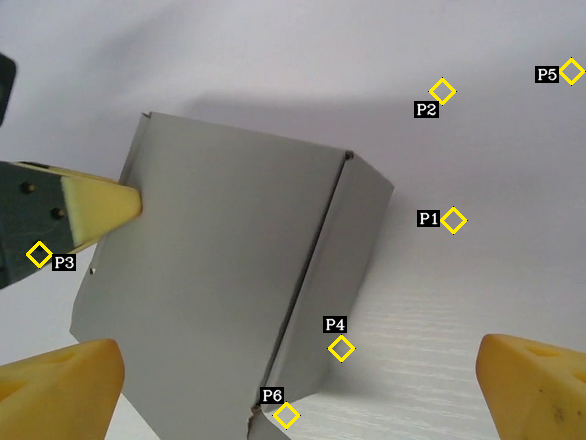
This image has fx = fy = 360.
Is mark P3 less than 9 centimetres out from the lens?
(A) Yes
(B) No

B

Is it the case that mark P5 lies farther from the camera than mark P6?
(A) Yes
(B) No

B

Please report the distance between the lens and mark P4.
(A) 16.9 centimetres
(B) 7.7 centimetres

A

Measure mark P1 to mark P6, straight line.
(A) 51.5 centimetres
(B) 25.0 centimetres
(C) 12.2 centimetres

C

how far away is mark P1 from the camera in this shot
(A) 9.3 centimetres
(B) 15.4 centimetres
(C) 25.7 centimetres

B

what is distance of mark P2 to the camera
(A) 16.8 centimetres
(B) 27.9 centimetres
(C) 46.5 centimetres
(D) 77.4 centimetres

A

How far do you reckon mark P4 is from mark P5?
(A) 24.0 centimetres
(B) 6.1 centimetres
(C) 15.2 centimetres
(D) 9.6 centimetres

C

